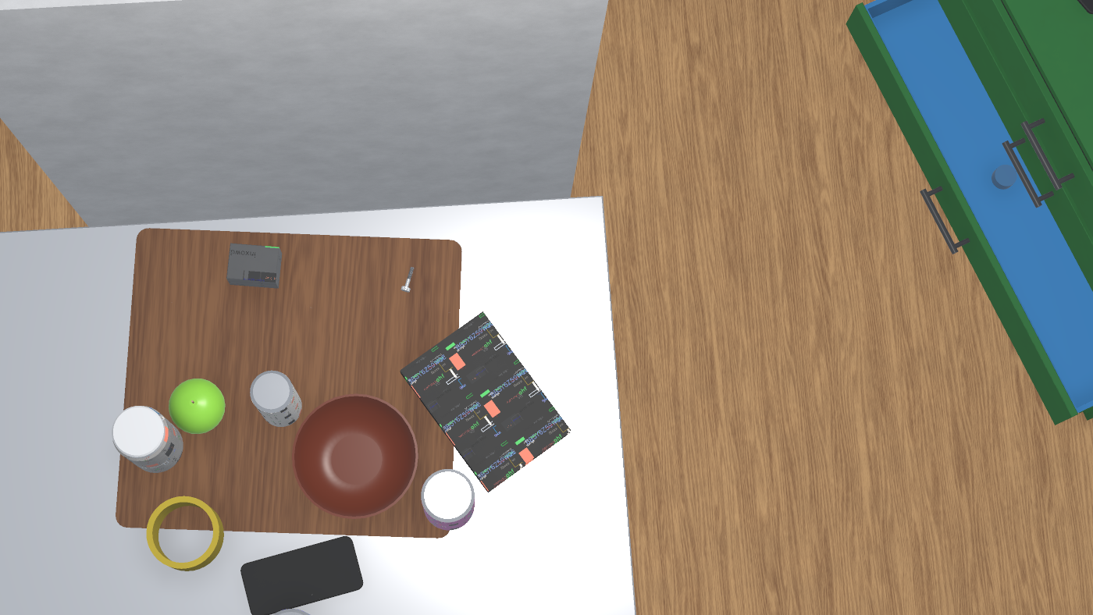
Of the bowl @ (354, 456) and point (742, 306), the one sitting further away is point (742, 306).
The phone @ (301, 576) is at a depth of 2.5 m.
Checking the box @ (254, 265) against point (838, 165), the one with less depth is the box @ (254, 265).
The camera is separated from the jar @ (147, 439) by 2.4 m.
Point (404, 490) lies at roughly 2.5 m from the camera.
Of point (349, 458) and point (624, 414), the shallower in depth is point (349, 458).
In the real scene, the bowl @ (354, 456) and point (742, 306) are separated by 1.1 m, point to point.
